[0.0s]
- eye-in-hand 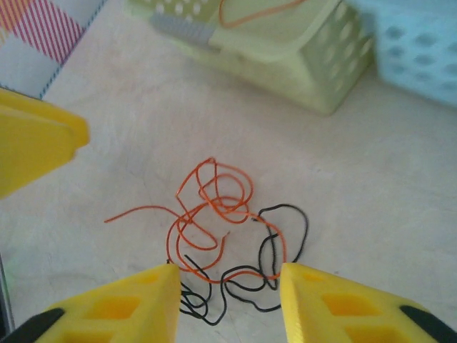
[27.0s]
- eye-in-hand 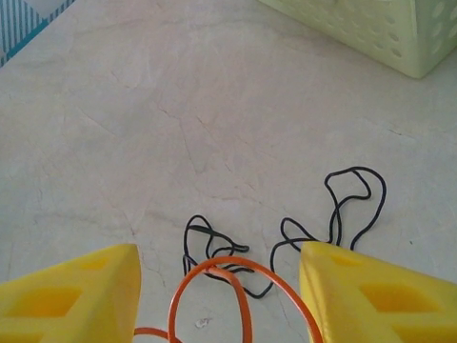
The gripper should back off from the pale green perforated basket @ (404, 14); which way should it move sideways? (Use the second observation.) left
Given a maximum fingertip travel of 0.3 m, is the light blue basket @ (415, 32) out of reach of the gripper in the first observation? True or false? false
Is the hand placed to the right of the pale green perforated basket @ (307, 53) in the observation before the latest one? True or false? false
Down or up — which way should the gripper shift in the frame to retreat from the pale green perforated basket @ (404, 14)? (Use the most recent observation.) down
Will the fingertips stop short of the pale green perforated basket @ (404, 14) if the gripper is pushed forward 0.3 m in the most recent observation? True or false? false
